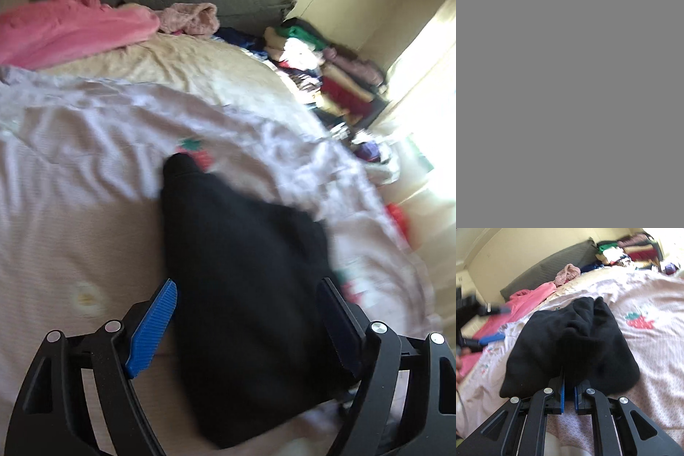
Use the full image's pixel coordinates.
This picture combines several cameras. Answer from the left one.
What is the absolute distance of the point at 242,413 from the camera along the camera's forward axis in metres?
0.115

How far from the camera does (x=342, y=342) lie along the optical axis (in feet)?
0.241

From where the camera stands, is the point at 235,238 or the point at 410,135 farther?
the point at 410,135

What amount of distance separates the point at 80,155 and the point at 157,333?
0.801ft

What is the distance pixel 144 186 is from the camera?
0.246 m

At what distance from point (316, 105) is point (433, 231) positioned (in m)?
1.198

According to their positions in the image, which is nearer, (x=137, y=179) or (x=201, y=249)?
(x=201, y=249)

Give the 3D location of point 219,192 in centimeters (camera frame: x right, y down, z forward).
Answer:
(-0.9, -3.4, 20.9)

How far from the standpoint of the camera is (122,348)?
6.6 centimetres

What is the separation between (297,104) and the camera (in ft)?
2.490

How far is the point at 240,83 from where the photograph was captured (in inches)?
25.74

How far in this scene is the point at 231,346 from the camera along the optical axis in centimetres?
13.4

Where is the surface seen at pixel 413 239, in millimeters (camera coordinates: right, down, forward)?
(1297, 87, 1176)

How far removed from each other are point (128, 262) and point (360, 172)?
63.4 centimetres

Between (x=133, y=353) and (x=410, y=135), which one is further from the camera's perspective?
(x=410, y=135)

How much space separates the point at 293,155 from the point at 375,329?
0.423 meters

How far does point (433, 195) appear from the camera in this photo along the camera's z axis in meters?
1.023

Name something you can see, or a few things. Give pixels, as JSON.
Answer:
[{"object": "pink garment", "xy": [55, 34]}]
